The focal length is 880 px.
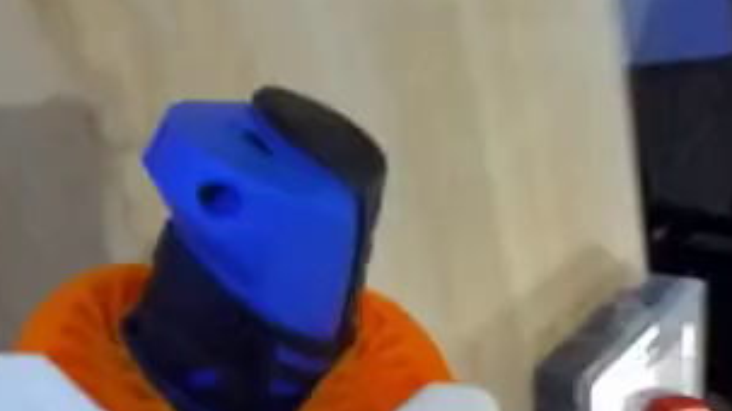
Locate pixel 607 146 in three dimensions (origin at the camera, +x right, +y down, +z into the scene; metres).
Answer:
(0.126, -0.031, 0.500)

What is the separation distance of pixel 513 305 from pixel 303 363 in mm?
301

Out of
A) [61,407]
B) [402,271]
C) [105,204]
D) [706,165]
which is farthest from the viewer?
[706,165]

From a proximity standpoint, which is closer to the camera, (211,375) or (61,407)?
(61,407)

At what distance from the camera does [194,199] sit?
15.2 cm

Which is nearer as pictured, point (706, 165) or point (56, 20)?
point (56, 20)

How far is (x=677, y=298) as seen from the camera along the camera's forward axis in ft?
1.730

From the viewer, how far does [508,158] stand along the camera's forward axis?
423mm

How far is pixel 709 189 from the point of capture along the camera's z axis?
10.388 ft

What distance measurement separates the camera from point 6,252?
0.744ft

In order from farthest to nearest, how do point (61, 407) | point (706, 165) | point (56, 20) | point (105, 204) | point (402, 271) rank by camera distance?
point (706, 165)
point (402, 271)
point (105, 204)
point (56, 20)
point (61, 407)

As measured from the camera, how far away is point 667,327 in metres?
0.519

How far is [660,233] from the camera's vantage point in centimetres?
266.2

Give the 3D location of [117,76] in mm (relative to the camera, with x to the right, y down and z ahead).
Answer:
(-71, -37, 246)

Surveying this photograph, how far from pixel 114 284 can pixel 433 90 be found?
8.76 inches

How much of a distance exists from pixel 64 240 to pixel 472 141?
0.207 meters

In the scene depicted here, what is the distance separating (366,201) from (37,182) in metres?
0.114

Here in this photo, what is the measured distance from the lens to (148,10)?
25.2 centimetres

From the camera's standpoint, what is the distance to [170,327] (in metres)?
0.161

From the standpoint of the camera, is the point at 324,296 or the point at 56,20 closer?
the point at 324,296

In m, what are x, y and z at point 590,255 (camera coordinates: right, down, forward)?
(0.120, 0.027, 0.509)

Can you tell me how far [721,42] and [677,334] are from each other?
1.015m

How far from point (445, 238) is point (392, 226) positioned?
4.1cm
